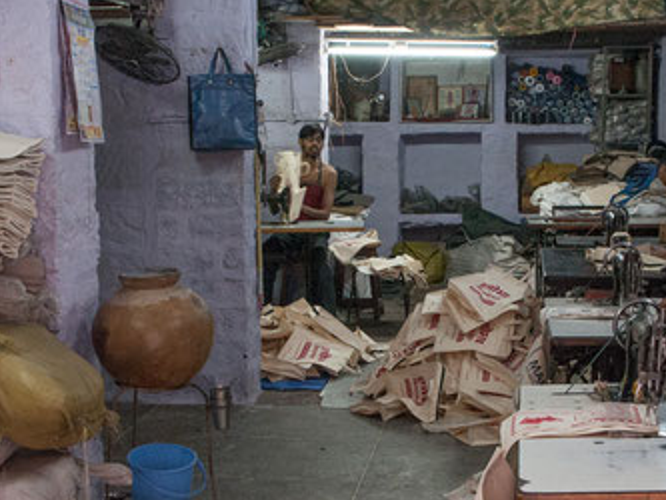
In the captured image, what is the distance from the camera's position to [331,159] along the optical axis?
13073 millimetres

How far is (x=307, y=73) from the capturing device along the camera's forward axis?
10893 mm

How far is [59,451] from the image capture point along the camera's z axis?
3716mm

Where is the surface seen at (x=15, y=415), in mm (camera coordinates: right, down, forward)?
(-992, 517, 3256)

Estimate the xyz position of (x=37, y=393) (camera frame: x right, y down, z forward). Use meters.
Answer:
(-0.93, 0.45, 3.27)

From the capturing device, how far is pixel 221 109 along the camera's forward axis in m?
6.71

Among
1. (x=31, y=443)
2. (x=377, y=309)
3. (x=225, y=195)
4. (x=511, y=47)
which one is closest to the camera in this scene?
(x=31, y=443)

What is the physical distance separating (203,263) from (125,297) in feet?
9.37

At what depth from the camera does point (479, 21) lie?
34.4 ft

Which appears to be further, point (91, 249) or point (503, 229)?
point (503, 229)

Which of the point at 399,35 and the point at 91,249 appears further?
the point at 399,35

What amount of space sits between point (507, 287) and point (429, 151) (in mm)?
7057

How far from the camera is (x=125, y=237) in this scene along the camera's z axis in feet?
23.4

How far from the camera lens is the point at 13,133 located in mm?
4152

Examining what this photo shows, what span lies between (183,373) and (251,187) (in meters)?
3.04

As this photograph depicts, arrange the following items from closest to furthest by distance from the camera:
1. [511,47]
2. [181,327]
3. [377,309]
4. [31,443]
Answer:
[31,443]
[181,327]
[377,309]
[511,47]

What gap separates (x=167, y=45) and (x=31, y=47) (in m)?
2.84

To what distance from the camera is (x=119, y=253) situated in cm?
716

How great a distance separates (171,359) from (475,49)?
8112 mm

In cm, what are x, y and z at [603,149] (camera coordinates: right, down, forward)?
(311, -116, 1152)

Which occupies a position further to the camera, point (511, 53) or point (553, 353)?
point (511, 53)

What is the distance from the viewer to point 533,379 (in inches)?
228

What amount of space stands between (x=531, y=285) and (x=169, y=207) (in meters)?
2.74
